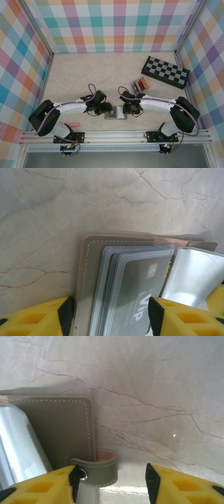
fingertip aim correction toward the card holder @ column 84, row 273: Left 2 cm, then up 2 cm.
forward gap from the fingertips along the approach axis to the grey card @ column 140, row 290: 1 cm.
the grey card @ column 140, row 290 lateral position vs fingertips: Right 2 cm.
